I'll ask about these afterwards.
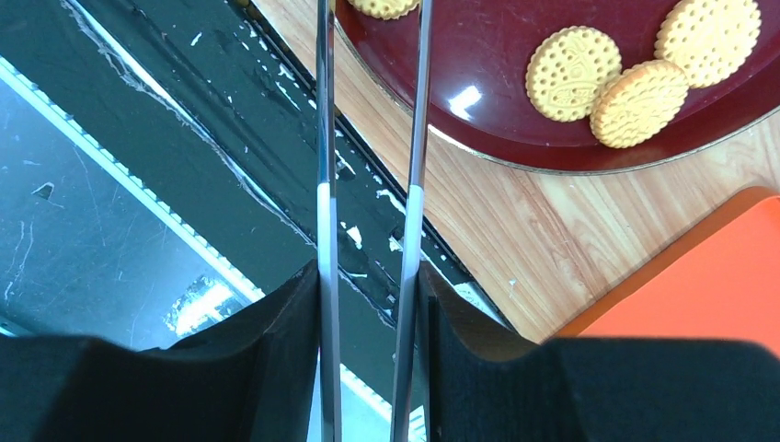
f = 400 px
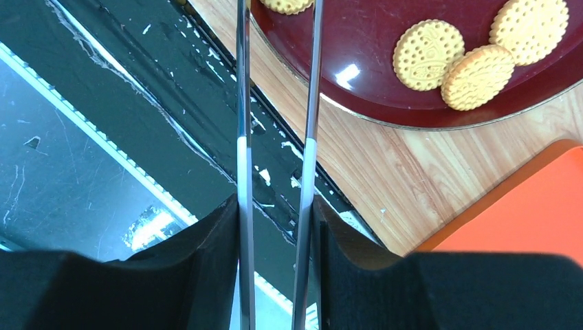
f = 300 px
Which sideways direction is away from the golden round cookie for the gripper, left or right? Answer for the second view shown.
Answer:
left
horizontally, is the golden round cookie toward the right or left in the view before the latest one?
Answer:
right
